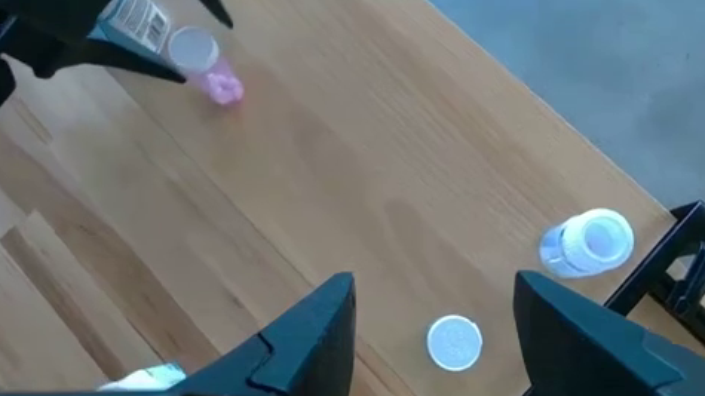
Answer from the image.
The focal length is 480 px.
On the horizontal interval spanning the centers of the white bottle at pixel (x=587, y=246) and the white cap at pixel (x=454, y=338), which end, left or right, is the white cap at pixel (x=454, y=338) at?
left
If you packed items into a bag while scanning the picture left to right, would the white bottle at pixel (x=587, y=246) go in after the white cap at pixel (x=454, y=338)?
yes
